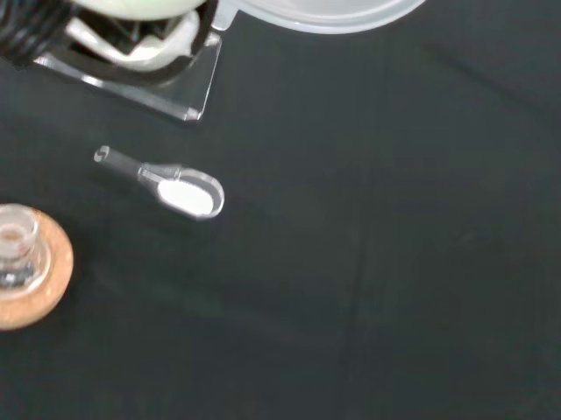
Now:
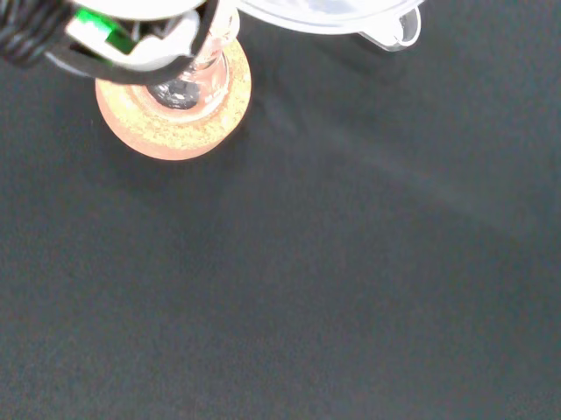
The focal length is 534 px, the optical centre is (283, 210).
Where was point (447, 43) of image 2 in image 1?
[251, 206]
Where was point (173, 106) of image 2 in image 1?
[5, 287]
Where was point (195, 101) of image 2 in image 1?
[21, 281]
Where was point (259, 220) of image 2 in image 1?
[88, 371]
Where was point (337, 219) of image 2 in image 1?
[162, 360]
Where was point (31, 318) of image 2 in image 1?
out of view
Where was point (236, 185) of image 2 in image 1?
[67, 343]
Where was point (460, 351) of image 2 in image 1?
out of view
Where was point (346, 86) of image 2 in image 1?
[166, 248]
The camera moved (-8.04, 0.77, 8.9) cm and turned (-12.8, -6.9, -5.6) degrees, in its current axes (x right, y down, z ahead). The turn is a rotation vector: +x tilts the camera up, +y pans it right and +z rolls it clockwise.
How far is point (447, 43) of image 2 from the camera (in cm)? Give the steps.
Match in image 1: (251, 206)
Lens distortion: small
Without the rotation = (251, 206) rotated by (12.8, 6.9, 5.6) degrees = (322, 84)
Disparity in x = 322 − 447 = -125 px
Pixels from centre = 322 − 283 = 39 px
Depth = (focal length × move right − pixels from centre × move ahead) / disparity = (534 × (-8.04) − 39 × 8.9) / (-125) = (-4293.36 − 347.1) / (-125) = -4640.46 / (-125) = 37.1 cm
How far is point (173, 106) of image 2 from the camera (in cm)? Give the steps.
Match in image 1: (5, 287)
Lens distortion: small
Without the rotation = (5, 287) rotated by (12.8, 6.9, 5.6) degrees = (83, 143)
Disparity in x = 83 − 173 = -90 px
Pixels from centre = 83 − 283 = -200 px
Depth = (focal length × move right − pixels from centre × move ahead) / disparity = (534 × (-8.04) − (-200) × 8.9) / (-90) = (-4293.36 − (-1780)) / (-90) = -2513.36 / (-90) = 27.9 cm
